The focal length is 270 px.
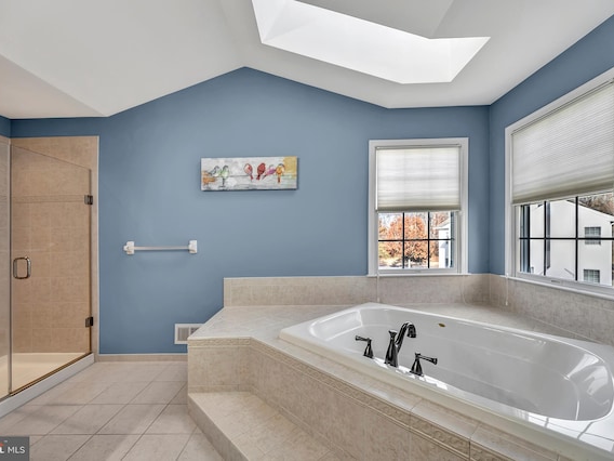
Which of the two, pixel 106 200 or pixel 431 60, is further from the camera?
pixel 106 200

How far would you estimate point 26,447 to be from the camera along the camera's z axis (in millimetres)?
1381

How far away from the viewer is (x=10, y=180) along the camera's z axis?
2110mm

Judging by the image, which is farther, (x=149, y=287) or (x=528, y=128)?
(x=149, y=287)

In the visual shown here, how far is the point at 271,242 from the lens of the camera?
242 cm

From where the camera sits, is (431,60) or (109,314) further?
(109,314)

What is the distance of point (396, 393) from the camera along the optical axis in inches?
41.9

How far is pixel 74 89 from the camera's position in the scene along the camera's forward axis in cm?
194

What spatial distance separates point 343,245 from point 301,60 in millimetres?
1503

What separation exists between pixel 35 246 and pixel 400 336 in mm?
2896

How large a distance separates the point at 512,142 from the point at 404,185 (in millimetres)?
849

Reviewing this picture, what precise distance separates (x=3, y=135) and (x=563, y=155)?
4.32 m

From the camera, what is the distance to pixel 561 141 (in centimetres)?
176

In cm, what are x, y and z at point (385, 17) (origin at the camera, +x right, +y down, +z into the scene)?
(41, -111, 144)

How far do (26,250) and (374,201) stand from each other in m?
2.88

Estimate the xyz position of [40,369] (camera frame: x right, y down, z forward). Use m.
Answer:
(-2.10, 1.10, 2.11)

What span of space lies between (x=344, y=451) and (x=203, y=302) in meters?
1.67

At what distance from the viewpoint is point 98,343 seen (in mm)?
2380

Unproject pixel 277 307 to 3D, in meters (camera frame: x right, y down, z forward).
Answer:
(-0.25, 0.66, 2.33)

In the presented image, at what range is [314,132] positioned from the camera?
2419 millimetres

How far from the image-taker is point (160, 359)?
239 centimetres
